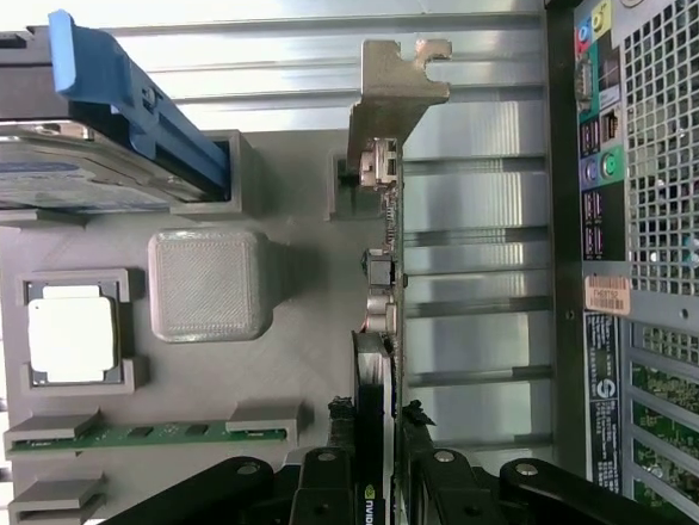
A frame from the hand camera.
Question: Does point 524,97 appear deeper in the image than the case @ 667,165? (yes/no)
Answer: Yes.

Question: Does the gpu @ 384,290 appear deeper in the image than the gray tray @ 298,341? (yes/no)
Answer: No.

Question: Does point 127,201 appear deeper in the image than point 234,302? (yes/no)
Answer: Yes.

